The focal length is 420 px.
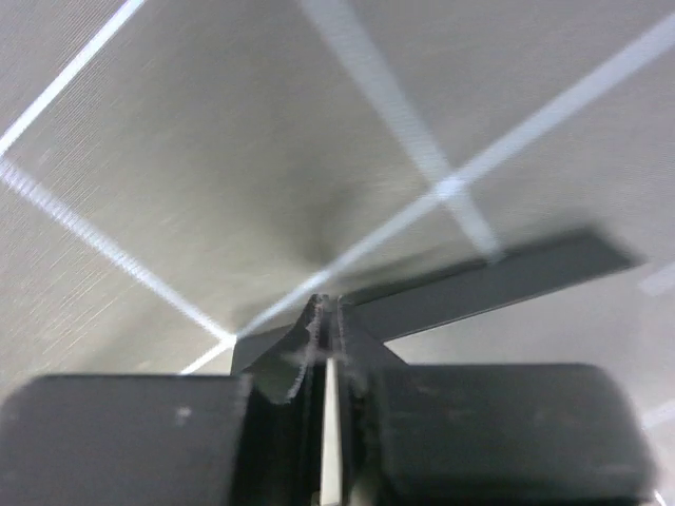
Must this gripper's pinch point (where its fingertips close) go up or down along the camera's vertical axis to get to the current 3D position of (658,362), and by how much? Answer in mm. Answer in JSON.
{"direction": "down", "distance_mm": 38}

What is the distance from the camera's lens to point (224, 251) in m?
0.156

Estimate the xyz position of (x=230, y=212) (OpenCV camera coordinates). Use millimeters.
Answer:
(-39, -15, 149)

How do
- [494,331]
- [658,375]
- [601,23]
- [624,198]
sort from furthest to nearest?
[658,375], [494,331], [624,198], [601,23]

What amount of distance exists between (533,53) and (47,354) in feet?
0.713

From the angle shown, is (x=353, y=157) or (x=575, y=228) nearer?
(x=353, y=157)

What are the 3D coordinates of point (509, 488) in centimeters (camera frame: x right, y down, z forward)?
(1.2, 1.6, 2.8)

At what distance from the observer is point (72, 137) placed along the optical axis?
0.130 meters

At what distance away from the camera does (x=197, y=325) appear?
17.3 cm

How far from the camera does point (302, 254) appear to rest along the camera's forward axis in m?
0.160

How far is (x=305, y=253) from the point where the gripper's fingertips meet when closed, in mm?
24

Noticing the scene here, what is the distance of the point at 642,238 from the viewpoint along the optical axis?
0.173m

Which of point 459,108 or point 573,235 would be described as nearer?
point 459,108

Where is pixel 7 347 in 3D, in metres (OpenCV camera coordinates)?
(-0.136, 0.038, 0.169)

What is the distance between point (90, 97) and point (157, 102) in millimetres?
20

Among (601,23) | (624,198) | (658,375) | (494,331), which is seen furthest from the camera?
(658,375)

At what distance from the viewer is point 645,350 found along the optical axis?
0.689ft

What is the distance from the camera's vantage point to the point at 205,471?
30 millimetres

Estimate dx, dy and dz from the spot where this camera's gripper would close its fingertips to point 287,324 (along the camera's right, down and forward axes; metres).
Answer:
(-0.019, 0.011, 0.028)

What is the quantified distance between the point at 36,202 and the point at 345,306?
111 millimetres

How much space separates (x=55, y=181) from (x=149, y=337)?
0.071 m

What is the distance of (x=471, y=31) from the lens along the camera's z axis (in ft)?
0.414

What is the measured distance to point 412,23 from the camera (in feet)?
0.405

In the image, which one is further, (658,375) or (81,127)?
(658,375)

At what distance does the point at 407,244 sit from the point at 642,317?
12.9 centimetres

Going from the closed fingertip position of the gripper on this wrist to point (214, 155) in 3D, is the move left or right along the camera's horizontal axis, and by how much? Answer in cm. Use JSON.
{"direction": "left", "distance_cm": 3.8}

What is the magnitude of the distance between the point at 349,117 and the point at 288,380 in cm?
9.2
